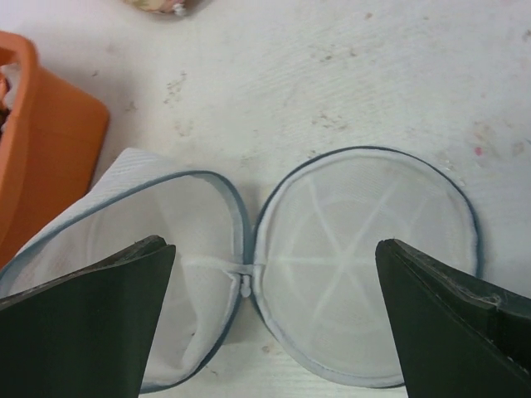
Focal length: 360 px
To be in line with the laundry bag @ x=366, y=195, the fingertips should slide 6 cm to the right.
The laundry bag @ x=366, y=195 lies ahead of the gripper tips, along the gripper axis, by 8 cm.
